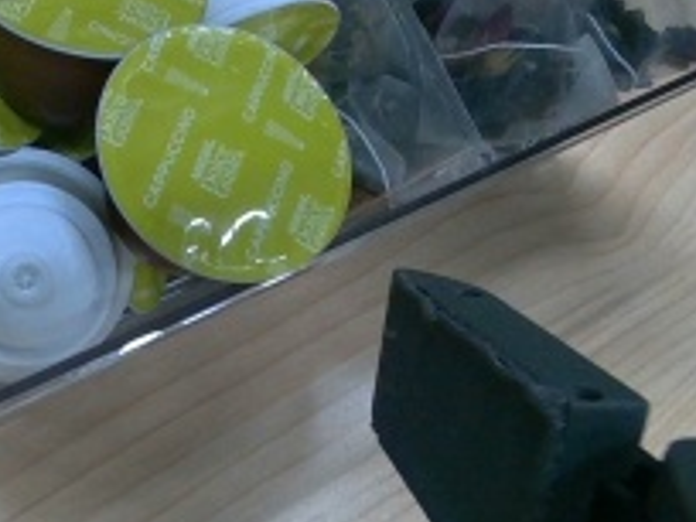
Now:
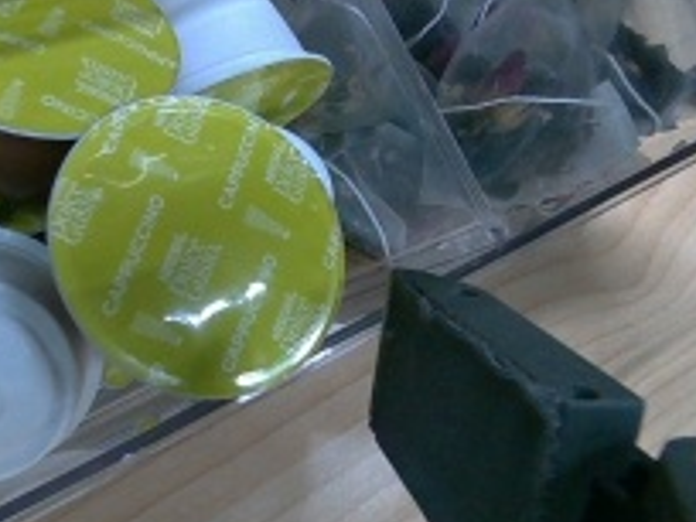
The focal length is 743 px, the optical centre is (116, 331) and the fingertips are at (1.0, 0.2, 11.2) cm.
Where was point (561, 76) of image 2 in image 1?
[545, 31]
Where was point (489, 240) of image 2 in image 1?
[479, 164]
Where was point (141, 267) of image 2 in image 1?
[176, 167]
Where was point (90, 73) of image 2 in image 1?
[129, 5]
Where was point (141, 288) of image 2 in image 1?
[176, 184]
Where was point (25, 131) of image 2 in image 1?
[75, 50]
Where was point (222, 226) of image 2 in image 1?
[246, 135]
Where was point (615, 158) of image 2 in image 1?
[595, 104]
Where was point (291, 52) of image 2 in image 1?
out of view
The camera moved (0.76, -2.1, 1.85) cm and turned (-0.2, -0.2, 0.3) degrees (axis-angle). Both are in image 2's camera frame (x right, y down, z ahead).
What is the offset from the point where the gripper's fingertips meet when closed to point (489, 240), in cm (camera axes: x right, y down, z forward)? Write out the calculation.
Match in image 1: (479, 164)
Lens distortion: small
Corrected for the turn = (479, 164) rotated by (0.2, 0.2, -0.3) degrees = (482, 159)
Shift in y = 159 − 240 = -81 px
Pixels from centre = 159 − 331 = -172 px
Depth = (focal length × move down − pixels from centre × move ahead) ÷ shift = (743 × (-2.1) − (-172) × 1.85) ÷ (-81) = (-1560.3 − (-318.2)) ÷ (-81) = -1242.1 ÷ (-81) = 15.3 cm
Right of the camera = (x − centre x) × depth ÷ focal length = (489 − 116) × 15.3 ÷ 743 = 7.7 cm
Down from the camera = (y − centre y) × depth ÷ focal length = (240 − 331) × 15.3 ÷ 743 = -1.9 cm
From the fingertips = (right, down, depth) − fingertips = (7.7, -1.9, 15.3) − (1.0, 0.2, 11.2) = (6.7, -2.1, 4.1) cm
Would closing now pinch that exact spot? no
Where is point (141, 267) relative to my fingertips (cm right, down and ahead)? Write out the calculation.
Match in image 1: (176, 167)
Lens distortion: small
Corrected for the turn = (176, 167) rotated by (0.2, 0.2, -0.3) degrees = (178, 164)
Shift in y = 164 − 267 = -103 px
Pixels from centre = 164 − 331 = -167 px
Depth = (focal length × move down − pixels from centre × move ahead) ÷ shift = (743 × (-2.1) − (-167) × 1.85) ÷ (-103) = (-1560.3 − (-308.95)) ÷ (-103) = -1251.35 ÷ (-103) = 12.1 cm
Right of the camera = (x − centre x) × depth ÷ focal length = (141 − 116) × 12.1 ÷ 743 = 0.4 cm
Down from the camera = (y − centre y) × depth ÷ focal length = (267 − 331) × 12.1 ÷ 743 = -1.0 cm
From the fingertips = (right, down, depth) − fingertips = (0.4, -1.0, 12.1) − (1.0, 0.2, 11.2) = (-0.6, -1.2, 0.9) cm
Would closing now pinch that exact spot? maybe
